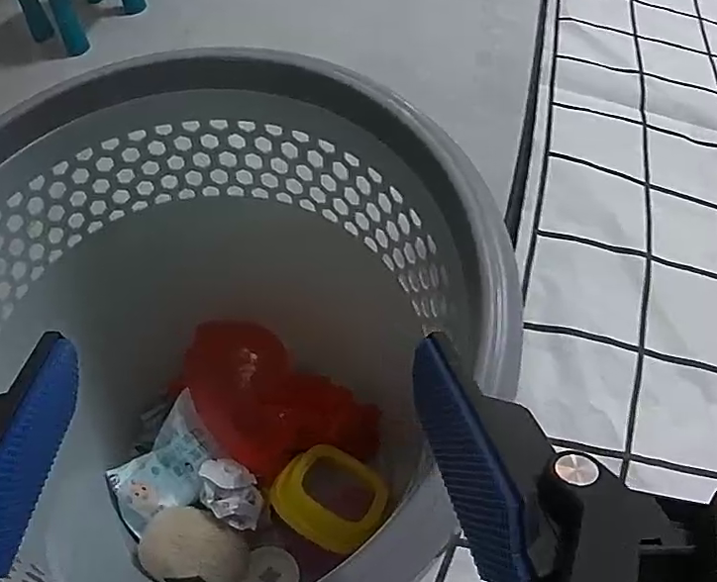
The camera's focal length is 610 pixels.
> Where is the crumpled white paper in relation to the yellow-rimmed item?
The crumpled white paper is right next to the yellow-rimmed item, on its left.
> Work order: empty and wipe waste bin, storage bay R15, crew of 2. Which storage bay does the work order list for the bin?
Storage bay R15
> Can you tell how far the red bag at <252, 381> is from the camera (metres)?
0.364 m
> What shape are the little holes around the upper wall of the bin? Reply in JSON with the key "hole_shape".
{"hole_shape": "hexagon"}
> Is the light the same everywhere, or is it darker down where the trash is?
It is dimmer and hazier down inside the bin than on the bright cloth outside it.
